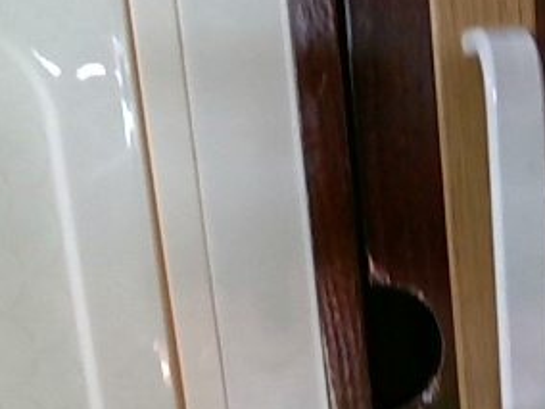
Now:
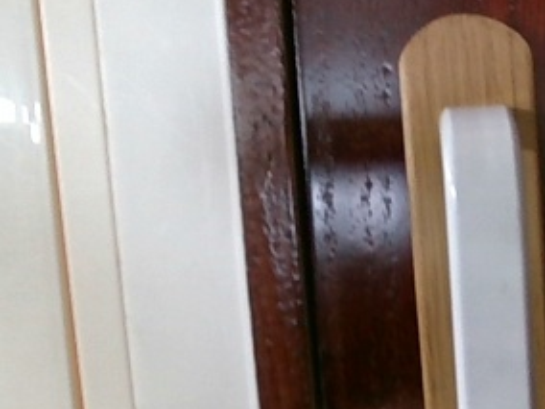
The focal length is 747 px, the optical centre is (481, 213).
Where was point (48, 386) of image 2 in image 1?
[134, 263]
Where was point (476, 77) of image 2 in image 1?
[491, 5]
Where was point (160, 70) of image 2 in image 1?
out of view
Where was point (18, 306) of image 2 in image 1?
[105, 196]
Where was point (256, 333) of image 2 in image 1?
[311, 213]
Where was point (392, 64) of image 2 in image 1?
out of view
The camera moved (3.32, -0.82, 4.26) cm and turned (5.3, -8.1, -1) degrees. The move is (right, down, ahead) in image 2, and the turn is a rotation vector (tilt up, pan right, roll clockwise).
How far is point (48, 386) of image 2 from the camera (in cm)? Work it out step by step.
Match in image 1: (134, 263)
Lens distortion: small
Without the rotation = (134, 263) rotated by (-5.3, 8.1, 1) degrees = (251, 324)
Parallax in x = 251 - 48 = 203 px
Pixels from centre = 251 - 481 = -230 px
Depth = (focal length · move right - pixels from centre · move ahead) / parallax = (747 · 3.32 - (-230) · 4.26) / 203 = (2480.04 - (-979.8)) / 203 = 3459.84 / 203 = 17.0 cm
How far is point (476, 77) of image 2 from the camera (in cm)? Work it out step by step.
Match in image 1: (491, 5)
Lens distortion: small
Without the rotation = (491, 5) rotated by (-5.3, 8.1, 1) degrees = (599, 77)
Parallax in x = 599 - 476 = 123 px
Pixels from centre = 599 - 481 = 118 px
Depth = (focal length · move right - pixels from centre · move ahead) / parallax = (747 · 3.32 - 118 · 4.26) / 123 = (2480.04 - 502.68) / 123 = 1977.36 / 123 = 16.1 cm
